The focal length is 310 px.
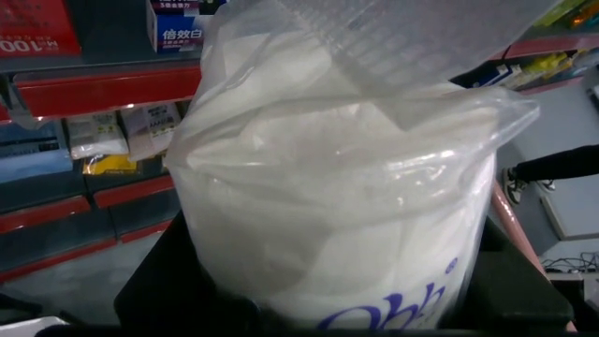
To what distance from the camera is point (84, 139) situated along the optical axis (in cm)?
62.4

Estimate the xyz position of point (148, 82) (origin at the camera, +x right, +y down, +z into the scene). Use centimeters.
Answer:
(-15.6, -9.1, 32.2)

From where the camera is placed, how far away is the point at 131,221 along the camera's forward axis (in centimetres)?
101.1

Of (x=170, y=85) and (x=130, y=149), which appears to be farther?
(x=130, y=149)

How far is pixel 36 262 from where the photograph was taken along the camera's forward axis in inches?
35.89

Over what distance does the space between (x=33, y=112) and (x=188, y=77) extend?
0.478 ft

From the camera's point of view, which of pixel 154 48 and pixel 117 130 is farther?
pixel 117 130

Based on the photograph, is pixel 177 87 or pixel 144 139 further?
pixel 144 139

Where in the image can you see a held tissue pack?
[346,197]

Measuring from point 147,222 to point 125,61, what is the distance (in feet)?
2.751

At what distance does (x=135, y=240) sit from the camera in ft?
3.444

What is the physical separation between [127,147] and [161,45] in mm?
413

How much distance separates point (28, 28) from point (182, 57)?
4.92 inches

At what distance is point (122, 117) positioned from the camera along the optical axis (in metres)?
0.673

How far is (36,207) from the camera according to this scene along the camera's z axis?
60.1 cm

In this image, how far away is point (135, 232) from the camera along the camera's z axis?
1015mm

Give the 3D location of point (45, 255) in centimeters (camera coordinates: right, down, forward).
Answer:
(-75.3, 25.3, 92.3)

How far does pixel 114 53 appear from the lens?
0.308 m
